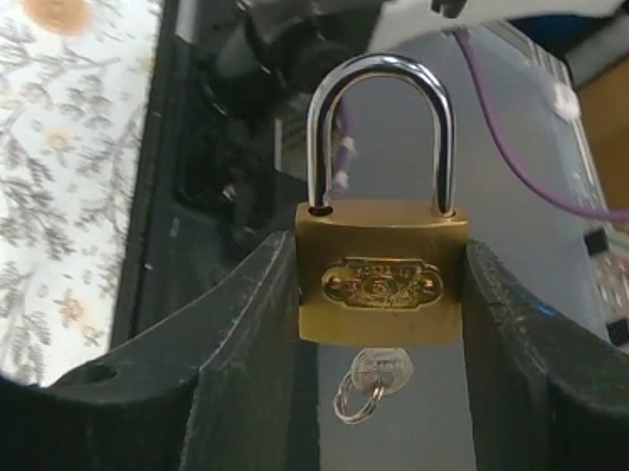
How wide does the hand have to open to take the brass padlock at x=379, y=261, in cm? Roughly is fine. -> It's about 3 cm across.
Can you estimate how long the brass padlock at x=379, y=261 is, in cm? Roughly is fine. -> I make the brass padlock at x=379, y=261 about 6 cm.
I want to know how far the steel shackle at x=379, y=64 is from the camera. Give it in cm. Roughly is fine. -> 13 cm or so.
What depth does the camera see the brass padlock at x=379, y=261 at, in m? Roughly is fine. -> I'd estimate 0.14 m.
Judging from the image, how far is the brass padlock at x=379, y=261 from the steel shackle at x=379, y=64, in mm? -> It's about 41 mm.
